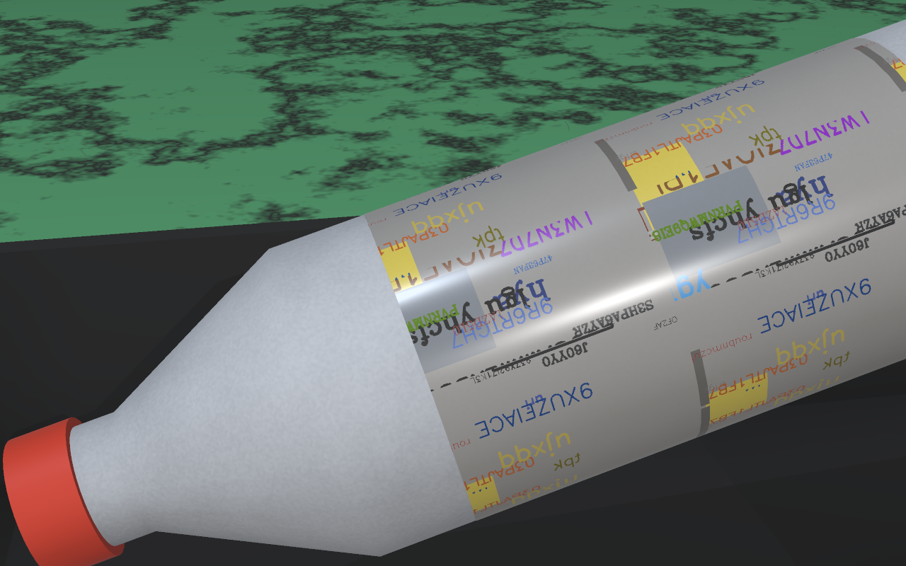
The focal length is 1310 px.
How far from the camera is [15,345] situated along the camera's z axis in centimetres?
36.9

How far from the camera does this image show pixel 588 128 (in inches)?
28.86

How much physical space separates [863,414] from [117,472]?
0.249m

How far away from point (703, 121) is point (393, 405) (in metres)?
0.083

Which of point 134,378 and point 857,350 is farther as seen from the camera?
point 134,378

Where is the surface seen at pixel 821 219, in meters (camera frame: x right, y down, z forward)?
(0.069, -0.012, 0.245)

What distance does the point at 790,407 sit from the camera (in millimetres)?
418

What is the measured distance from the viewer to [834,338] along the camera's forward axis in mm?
252

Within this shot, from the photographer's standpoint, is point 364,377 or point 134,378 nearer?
point 364,377

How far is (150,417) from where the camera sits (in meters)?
0.256

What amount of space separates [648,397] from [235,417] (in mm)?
78

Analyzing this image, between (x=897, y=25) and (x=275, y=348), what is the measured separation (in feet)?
0.475

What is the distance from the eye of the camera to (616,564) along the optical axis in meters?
0.340

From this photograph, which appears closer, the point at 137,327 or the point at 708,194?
the point at 708,194

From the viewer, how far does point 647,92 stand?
80.5 centimetres

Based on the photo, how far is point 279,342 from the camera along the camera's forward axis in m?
0.244

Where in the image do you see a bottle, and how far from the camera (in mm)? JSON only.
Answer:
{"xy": [514, 328], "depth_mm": 242}

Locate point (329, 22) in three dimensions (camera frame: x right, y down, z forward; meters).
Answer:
(-0.097, -0.203, 1.026)
